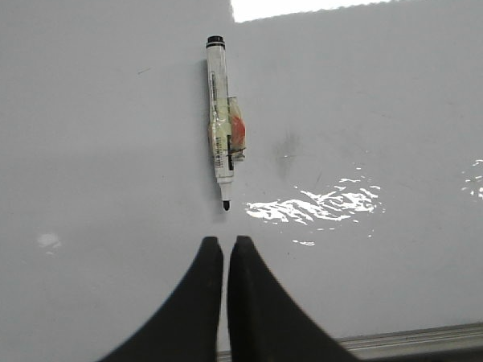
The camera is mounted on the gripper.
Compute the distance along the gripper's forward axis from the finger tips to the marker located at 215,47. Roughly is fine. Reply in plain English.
The approach depth from the fingertips to the marker located at 215,47 is about 22 centimeters.
